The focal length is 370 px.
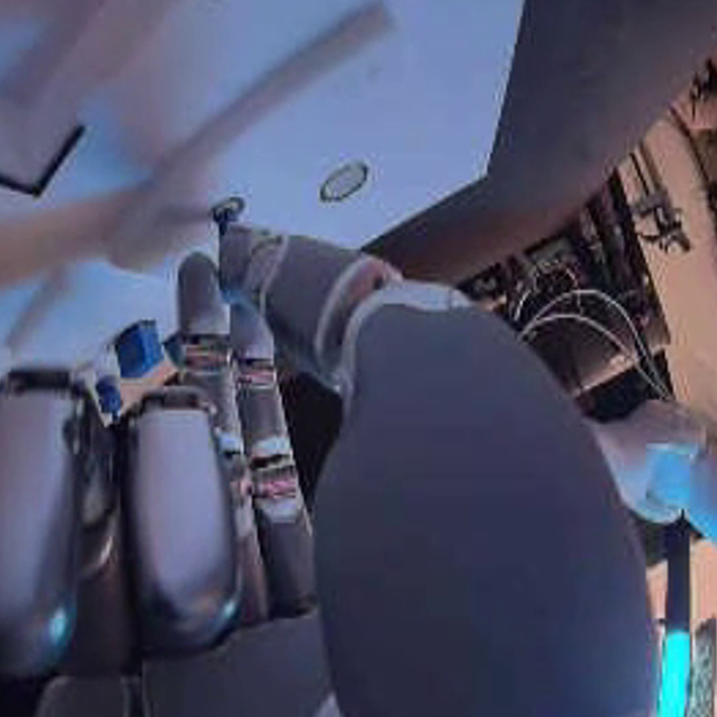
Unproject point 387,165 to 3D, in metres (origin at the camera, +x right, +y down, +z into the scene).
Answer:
(0.014, -0.074, 0.169)

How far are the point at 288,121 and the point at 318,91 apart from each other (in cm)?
1.2

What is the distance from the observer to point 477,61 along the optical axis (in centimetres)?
12.7

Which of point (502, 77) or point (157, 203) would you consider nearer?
point (157, 203)

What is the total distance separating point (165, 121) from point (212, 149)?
1.7 cm

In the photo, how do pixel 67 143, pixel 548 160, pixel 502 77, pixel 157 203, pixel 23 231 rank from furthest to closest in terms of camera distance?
1. pixel 548 160
2. pixel 502 77
3. pixel 157 203
4. pixel 23 231
5. pixel 67 143

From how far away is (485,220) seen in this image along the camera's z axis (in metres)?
0.349

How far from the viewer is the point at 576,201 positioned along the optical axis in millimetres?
451

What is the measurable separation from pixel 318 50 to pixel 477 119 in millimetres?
108

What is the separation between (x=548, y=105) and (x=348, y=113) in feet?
0.454

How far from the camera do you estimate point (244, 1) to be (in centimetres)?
6.7

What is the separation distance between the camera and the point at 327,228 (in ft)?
0.621

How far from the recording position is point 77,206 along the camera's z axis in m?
0.088

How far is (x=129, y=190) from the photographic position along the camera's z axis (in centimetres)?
9.6

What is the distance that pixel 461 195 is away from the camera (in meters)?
0.258

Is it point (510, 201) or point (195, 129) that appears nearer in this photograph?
point (195, 129)

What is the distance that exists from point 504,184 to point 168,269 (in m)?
0.255

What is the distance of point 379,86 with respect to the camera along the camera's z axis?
0.383 feet

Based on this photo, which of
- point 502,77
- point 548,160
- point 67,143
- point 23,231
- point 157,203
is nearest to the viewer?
point 67,143

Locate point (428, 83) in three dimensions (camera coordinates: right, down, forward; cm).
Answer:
(2.7, -8.4, 12.7)

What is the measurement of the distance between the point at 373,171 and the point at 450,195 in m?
0.105

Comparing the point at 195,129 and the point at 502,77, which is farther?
the point at 502,77

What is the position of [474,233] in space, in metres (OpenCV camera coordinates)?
(0.123, -0.106, 0.375)
